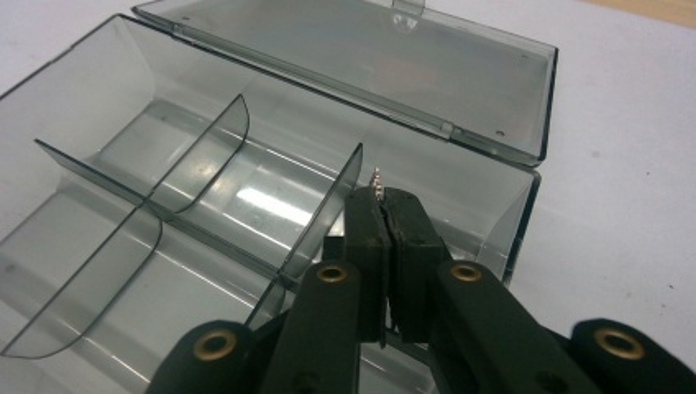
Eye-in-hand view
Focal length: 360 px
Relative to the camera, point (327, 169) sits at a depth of 0.168 meters.
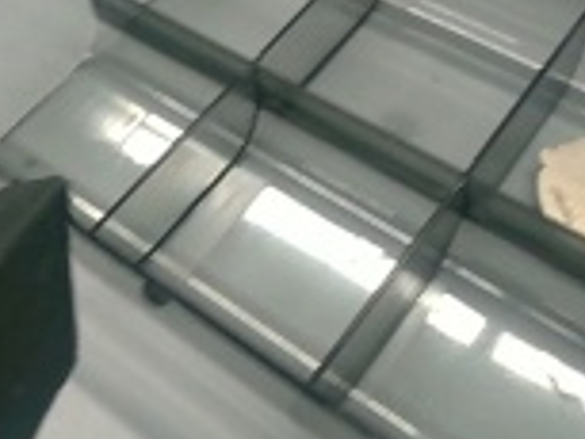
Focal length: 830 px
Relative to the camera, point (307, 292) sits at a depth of 0.196 meters.
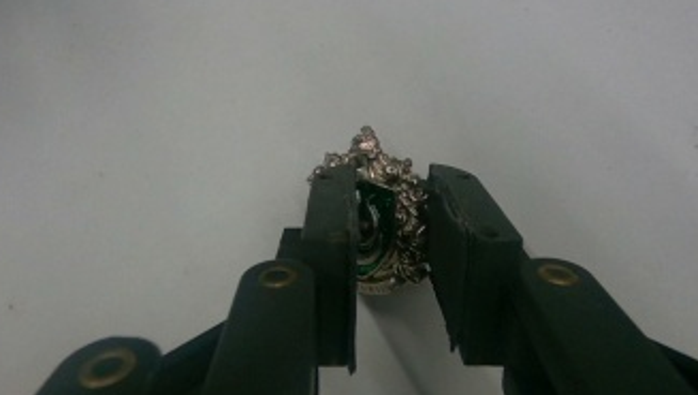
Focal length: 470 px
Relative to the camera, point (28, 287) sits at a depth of 0.129 meters.
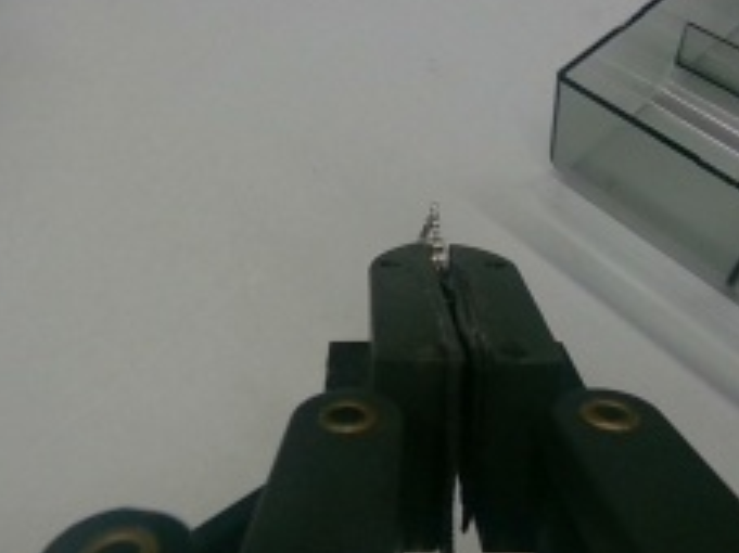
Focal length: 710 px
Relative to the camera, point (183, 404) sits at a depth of 0.195 meters.
